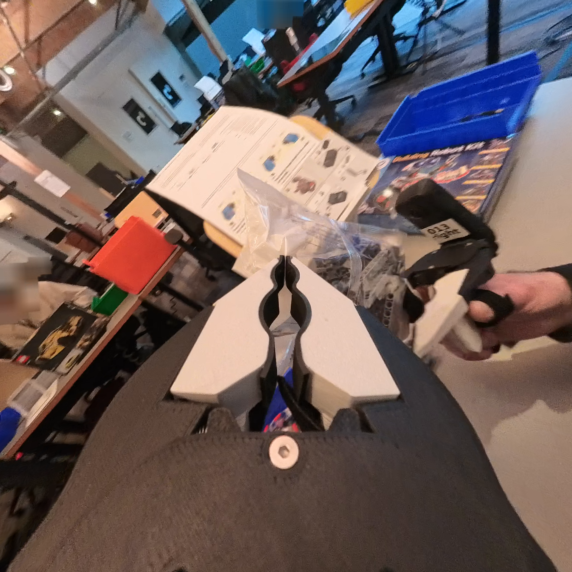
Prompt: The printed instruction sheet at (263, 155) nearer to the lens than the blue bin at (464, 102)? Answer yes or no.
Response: Yes.

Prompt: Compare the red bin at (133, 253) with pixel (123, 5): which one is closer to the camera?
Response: Going with the red bin at (133, 253).

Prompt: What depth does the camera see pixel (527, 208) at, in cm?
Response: Close to 45.4 centimetres.

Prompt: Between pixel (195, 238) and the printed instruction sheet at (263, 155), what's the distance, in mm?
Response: Estimated: 915 millimetres.

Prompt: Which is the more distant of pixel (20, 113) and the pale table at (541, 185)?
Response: I'd go with pixel (20, 113).

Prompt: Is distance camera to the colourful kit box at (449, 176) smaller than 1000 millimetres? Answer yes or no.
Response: Yes.

